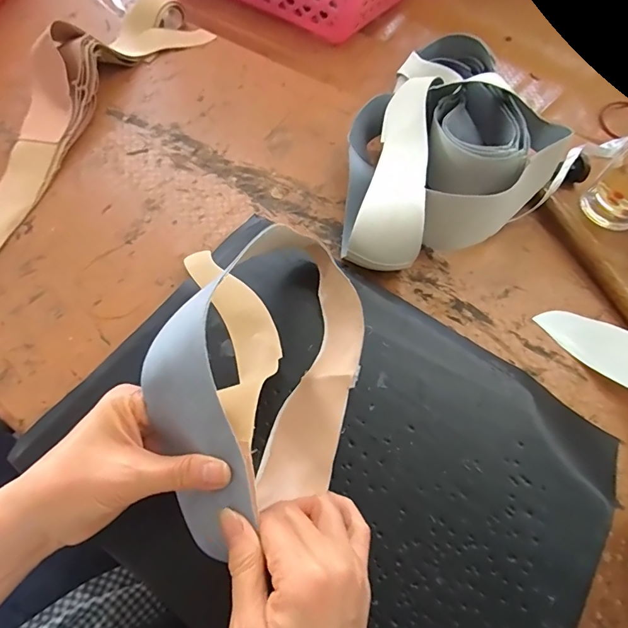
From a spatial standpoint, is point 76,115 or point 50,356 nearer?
point 50,356

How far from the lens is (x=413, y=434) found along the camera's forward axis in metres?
0.361

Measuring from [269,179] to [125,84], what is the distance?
0.816 feet

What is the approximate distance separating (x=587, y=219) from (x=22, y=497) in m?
0.604

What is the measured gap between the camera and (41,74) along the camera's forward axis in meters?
0.511

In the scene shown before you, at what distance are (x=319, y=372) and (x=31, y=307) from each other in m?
0.288

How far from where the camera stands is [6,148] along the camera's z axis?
0.499 metres

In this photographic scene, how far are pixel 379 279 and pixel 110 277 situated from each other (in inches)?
10.87

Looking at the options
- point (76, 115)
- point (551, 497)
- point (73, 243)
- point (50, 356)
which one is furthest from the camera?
point (76, 115)

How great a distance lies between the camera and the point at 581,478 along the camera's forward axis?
1.141ft

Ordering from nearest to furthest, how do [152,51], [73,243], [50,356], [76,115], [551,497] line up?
[551,497] → [50,356] → [73,243] → [76,115] → [152,51]

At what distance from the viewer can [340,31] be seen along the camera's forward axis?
24.07 inches

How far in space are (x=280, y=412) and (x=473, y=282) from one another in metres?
0.252

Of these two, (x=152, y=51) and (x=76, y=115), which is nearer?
(x=76, y=115)

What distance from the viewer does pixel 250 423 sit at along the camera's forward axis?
0.276 m

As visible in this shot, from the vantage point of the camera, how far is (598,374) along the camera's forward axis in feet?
1.377

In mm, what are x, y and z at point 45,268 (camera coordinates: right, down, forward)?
(-272, -46, 429)

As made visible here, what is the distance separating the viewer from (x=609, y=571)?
1.107 feet

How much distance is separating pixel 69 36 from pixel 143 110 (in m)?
0.111

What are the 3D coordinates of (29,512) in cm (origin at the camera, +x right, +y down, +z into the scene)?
(-15.7, 11.0, 23.4)

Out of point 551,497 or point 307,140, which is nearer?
point 551,497

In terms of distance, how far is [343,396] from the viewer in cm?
34.1

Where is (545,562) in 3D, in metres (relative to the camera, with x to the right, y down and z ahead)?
(0.174, 0.187, 0.319)
